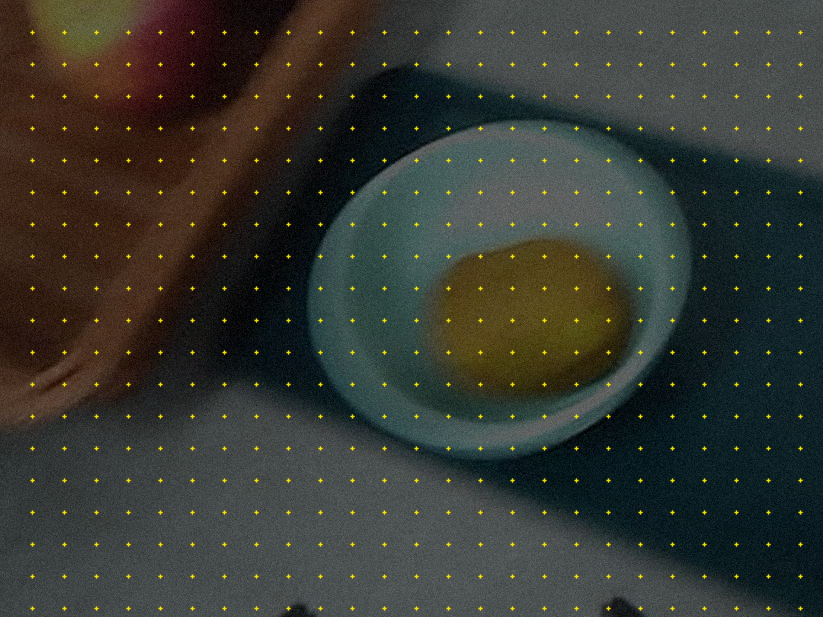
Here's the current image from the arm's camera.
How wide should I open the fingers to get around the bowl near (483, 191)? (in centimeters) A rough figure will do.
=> Probably around 13 centimetres.
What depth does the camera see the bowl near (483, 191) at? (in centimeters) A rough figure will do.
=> Somewhere near 41 centimetres.
